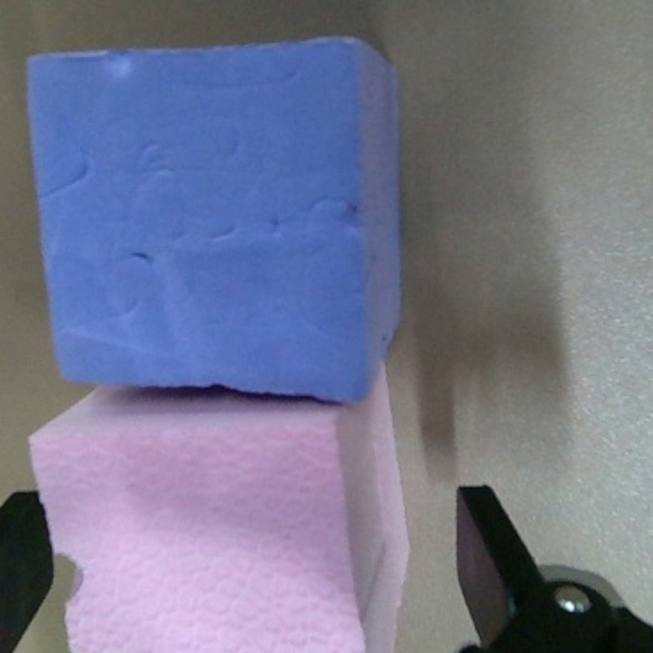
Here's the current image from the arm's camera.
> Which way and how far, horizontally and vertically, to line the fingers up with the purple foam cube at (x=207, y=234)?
5 millimeters left, 67 millimeters up
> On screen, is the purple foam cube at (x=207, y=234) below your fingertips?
no
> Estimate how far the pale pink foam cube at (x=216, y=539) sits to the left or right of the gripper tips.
5 millimeters left
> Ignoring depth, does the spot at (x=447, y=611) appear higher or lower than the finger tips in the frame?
lower
